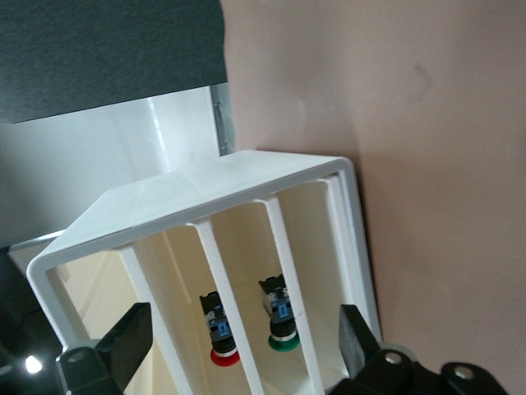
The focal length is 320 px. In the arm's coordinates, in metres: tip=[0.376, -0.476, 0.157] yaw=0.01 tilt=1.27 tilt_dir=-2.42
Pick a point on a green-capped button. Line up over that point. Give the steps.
Green-capped button: pixel (278, 318)
Where the gripper would land: (477, 226)
Gap right in the picture ~ -0.070 m
Gap up in the picture ~ -0.172 m
Picture right, in the arm's axes = (cos(yaw), sin(yaw)) = (cos(0.01), sin(0.01)) = (1.000, 0.010)
Picture up, in the arm's axes = (-sin(yaw), cos(yaw)) = (-0.010, 1.000)
Move = gap right * picture right + gap up * picture up = -0.070 * (1.000, 0.010) + (-0.172) * (-0.010, 1.000) = (-0.068, -0.173) m
Target = tip + move = (0.376, -0.476) + (-0.068, -0.173) = (0.308, -0.649) m
Distance to move = sqrt((-0.068)**2 + (-0.173)**2) = 0.186 m
Already lined up (within 0.02 m)? 0.186 >= 0.02, so no
